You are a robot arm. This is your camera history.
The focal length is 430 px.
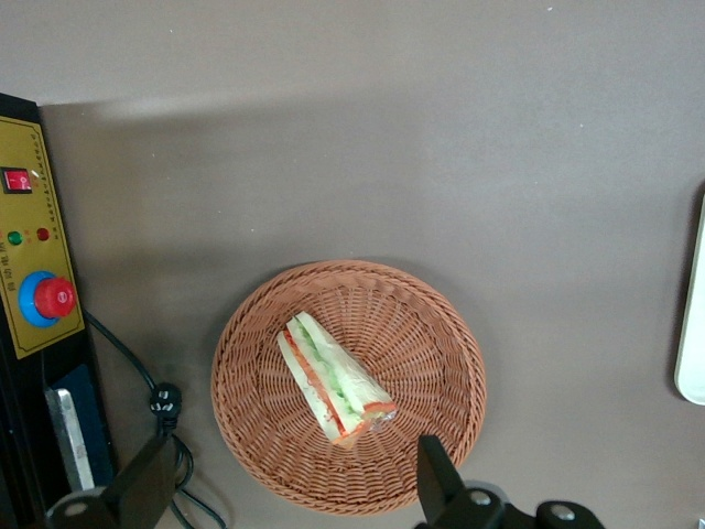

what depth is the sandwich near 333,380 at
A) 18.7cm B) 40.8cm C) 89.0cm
B
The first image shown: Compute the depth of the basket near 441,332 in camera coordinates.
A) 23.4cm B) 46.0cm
B
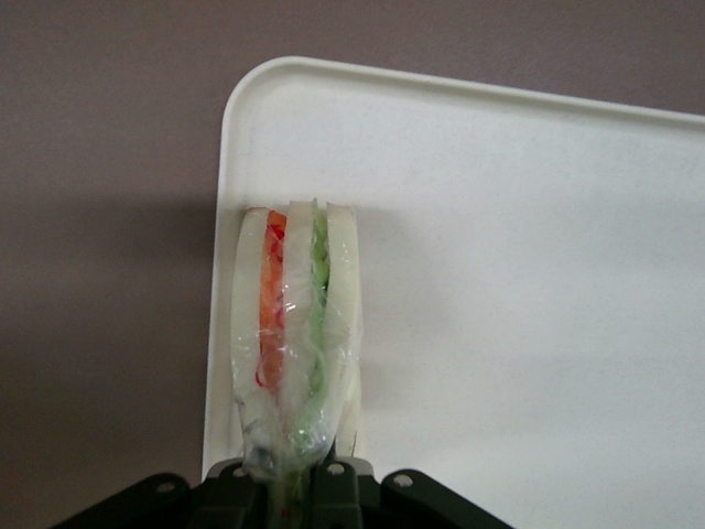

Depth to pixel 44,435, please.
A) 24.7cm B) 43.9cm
A
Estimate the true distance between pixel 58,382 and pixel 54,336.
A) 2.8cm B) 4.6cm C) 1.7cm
A
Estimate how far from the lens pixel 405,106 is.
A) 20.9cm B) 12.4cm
A
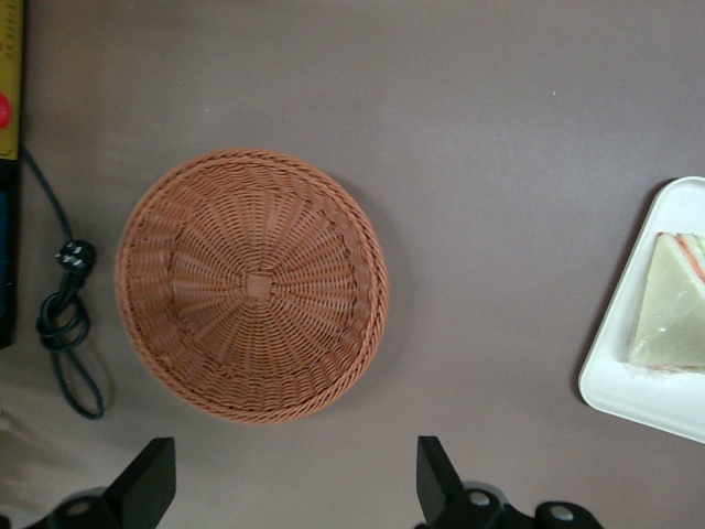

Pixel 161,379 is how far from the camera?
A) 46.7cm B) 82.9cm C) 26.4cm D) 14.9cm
A
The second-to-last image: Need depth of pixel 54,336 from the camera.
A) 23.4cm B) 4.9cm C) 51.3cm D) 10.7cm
A
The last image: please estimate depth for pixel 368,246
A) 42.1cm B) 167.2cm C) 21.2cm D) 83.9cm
A
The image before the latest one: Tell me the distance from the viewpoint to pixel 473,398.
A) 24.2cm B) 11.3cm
A
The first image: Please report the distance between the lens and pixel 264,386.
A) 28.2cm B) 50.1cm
B
